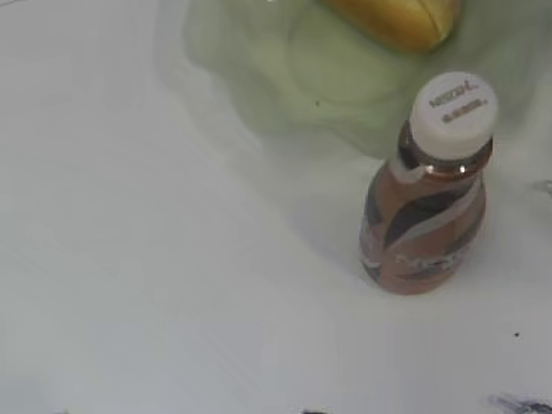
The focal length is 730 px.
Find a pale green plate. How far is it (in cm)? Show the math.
Location: (297, 67)
Edges: (189, 49), (546, 49)
Size in pixels = 546 - 189 = 357 px
Physical size ≈ 22.6 cm
Depth = focal length × physical size / size in pixels = 730 × 22.6 / 357 = 46.2 cm
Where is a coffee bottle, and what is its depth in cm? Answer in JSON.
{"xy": [423, 217], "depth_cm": 33.8}
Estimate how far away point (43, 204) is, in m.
0.495
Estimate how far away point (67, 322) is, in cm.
46.3
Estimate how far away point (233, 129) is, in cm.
48.7
